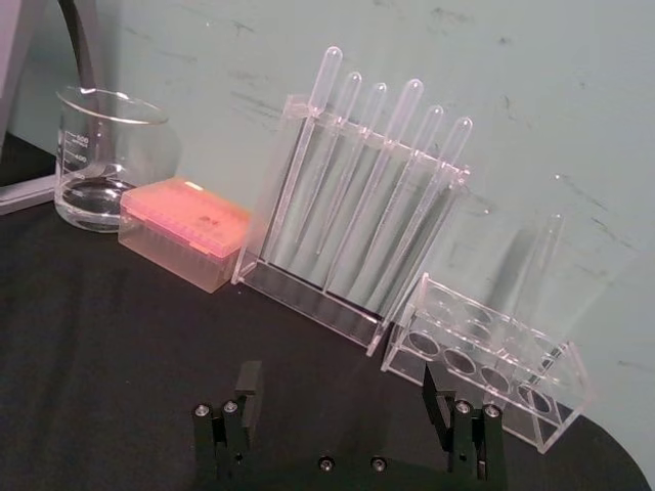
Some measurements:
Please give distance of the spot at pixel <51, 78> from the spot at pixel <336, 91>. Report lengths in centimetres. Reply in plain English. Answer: Best guess: 34.1 cm.
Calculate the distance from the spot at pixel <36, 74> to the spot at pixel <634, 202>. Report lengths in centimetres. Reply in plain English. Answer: Around 62.7 cm.
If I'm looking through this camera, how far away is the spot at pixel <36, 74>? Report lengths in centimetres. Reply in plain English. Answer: About 46.4 cm from the camera.
